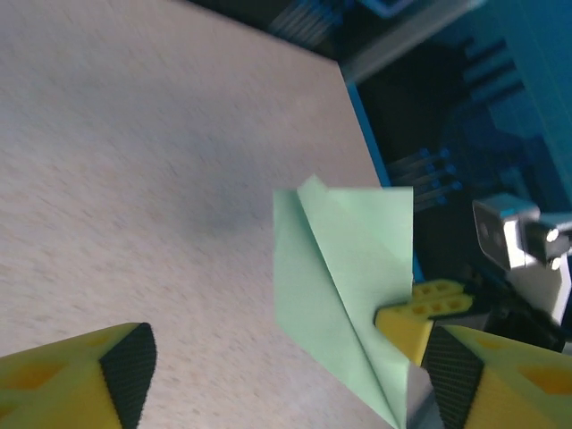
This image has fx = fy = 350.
### Estimate the camera's range to the spot at pixel (213, 149). (in cm)
45.6 cm

### Estimate the camera's range to the spot at pixel (407, 184). (in cm)
80.6 cm

### Estimate the camera's range to the spot at pixel (257, 67). (in cm)
58.2 cm

### Estimate the camera's range to the spot at pixel (402, 260). (in cm)
24.1 cm

### Estimate the camera's range to the spot at pixel (367, 263). (in cm)
24.2 cm

### Estimate the camera's range to the spot at pixel (347, 311). (in cm)
25.0 cm

